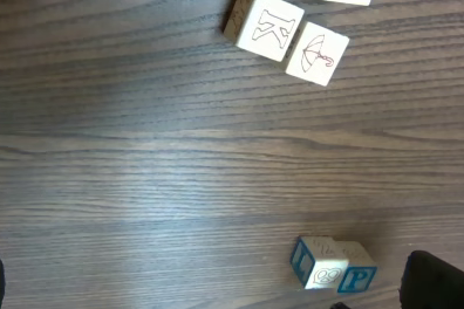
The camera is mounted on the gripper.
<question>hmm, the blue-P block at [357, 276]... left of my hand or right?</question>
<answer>right</answer>
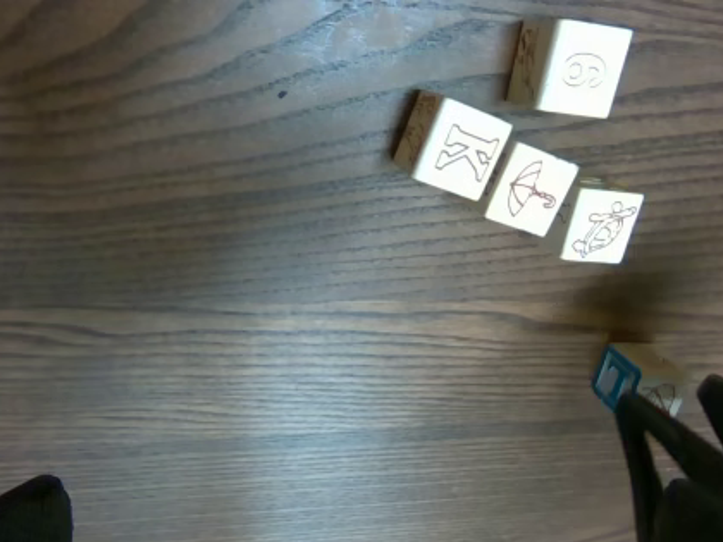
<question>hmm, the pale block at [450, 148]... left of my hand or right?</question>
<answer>right</answer>
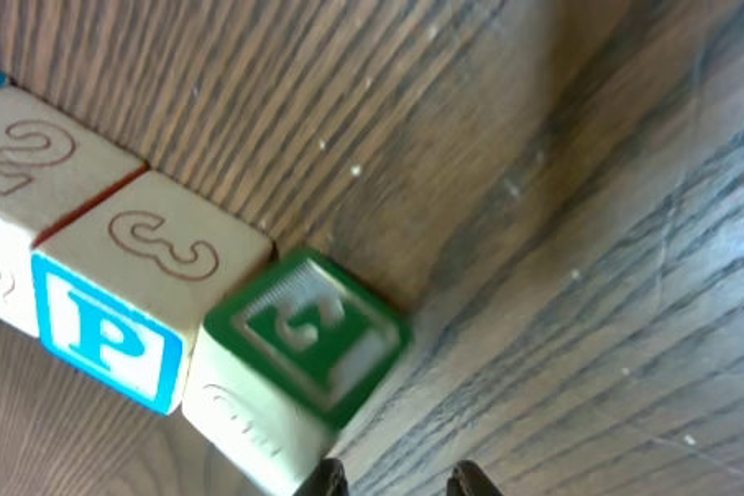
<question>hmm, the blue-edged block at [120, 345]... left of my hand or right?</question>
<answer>left</answer>
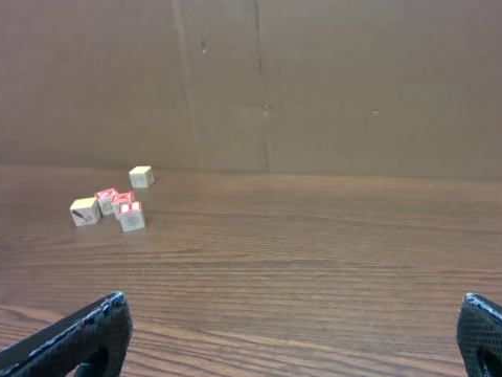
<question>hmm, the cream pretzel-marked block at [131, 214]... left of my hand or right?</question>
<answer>left</answer>
